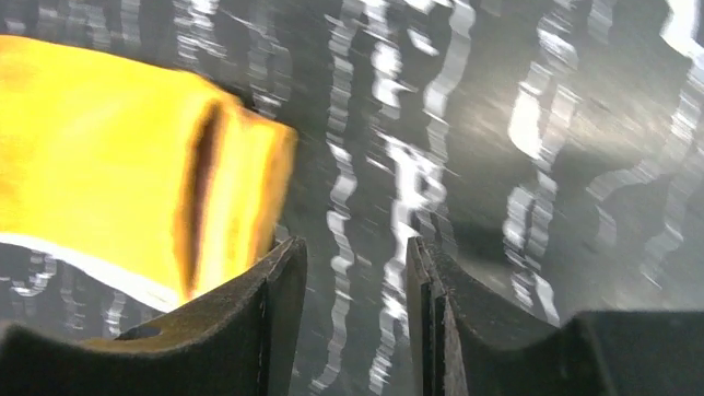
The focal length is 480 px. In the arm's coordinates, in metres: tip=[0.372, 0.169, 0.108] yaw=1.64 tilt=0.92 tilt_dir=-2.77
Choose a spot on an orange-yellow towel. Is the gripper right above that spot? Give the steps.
Orange-yellow towel: pixel (112, 167)
Spot straight below the gripper: (426, 223)
Offset right in the image ≈ -0.186 m
Offset up in the image ≈ 0.030 m
Image right, in the arm's axes = (cos(yaw), sin(yaw)) = (cos(1.64), sin(1.64)) = (-0.069, 0.998)
Image up, in the arm's axes = (-sin(yaw), cos(yaw)) = (-0.998, -0.069)
Move = offset right · image right + offset up · image up = -0.186 · (-0.069, 0.998) + 0.030 · (-0.998, -0.069) = (-0.017, -0.188) m
New position = tip + move = (0.372, 0.169) + (-0.017, -0.188) = (0.355, -0.019) m
Distance to move = √((-0.017)² + (-0.188)²) = 0.189 m
Lined up (within 0.02 m)? 0.189 ≥ 0.02, so no
